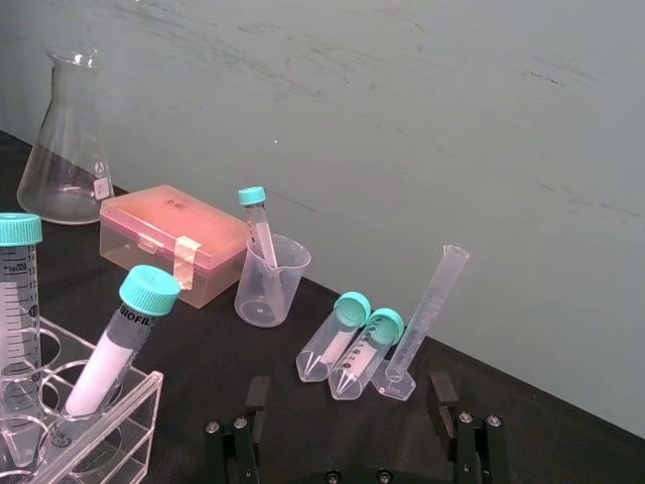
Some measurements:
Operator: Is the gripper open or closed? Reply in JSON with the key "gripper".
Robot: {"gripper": "open"}
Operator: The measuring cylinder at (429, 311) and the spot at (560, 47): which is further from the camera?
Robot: spot at (560, 47)
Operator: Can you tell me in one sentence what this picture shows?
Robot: Various pieces of labware, including a glass flask, capped plastic tubes, a clear rack, a beaker and a box with a pink lid, sit on a black surface against a grey wall.
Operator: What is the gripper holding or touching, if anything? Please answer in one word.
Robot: Nothing
